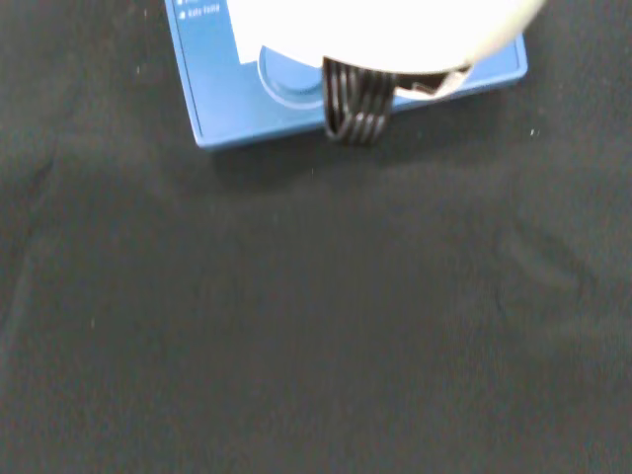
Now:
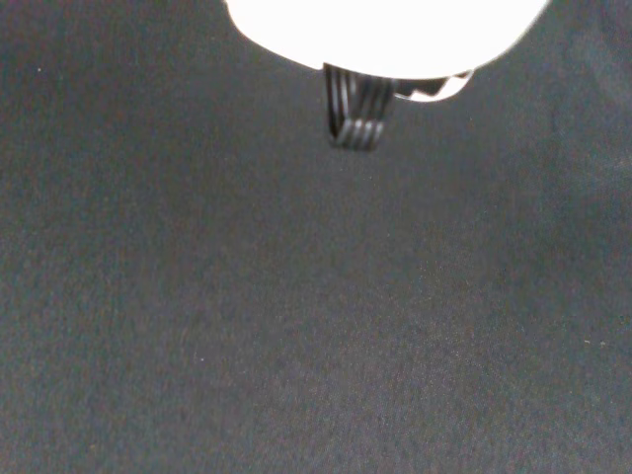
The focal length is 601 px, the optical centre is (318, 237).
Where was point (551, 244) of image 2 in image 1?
[523, 405]
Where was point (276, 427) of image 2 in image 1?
out of view
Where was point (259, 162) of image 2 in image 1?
[266, 368]
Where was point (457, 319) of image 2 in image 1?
out of view
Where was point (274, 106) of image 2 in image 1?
[274, 321]
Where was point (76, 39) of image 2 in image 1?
[119, 294]
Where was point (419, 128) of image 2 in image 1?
[392, 322]
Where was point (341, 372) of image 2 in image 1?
out of view
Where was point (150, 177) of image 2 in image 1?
[179, 395]
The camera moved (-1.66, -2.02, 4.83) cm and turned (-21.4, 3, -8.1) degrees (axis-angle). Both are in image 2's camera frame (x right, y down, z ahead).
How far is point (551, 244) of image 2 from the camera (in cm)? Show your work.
Same point in image 1: (523, 405)
Lens distortion: small
With the camera's turn undone = (523, 405) rotated by (21.4, -3, 8.1) degrees = (472, 199)
Disparity in x = 472 - 551 = -79 px
Pixels from centre = 472 - 318 = 154 px
Depth = (focal length × move right - pixels from centre × move ahead) / disparity = (601 × (-1.66) - 154 × 4.83) / (-79) = (-997.66 - 743.82) / (-79) = -1741.48 / (-79) = 22.0 cm
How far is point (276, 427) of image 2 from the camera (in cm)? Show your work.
Same point in image 1: out of view, so can't triangulate
Depth ≈ 22.9 cm
